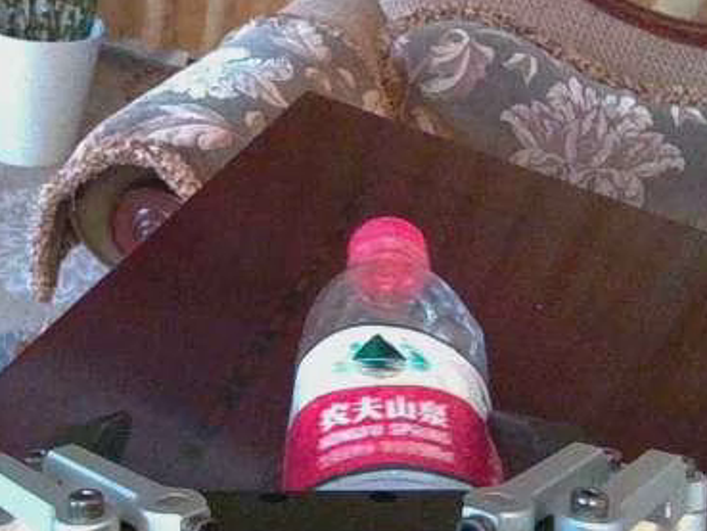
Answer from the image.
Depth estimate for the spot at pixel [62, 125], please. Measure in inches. The spot at pixel [62, 125] sits about 70.3 in away.
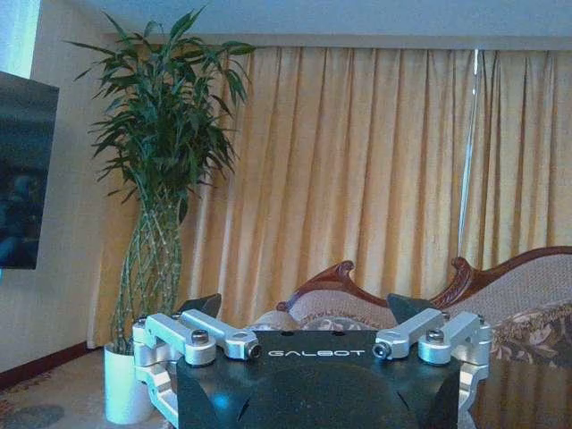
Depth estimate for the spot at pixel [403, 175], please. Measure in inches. The spot at pixel [403, 175] sits about 90.9 in away.
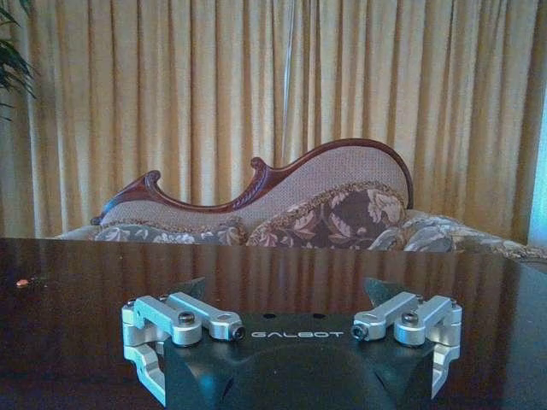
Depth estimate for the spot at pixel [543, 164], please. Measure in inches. The spot at pixel [543, 164] sits about 68.7 in away.
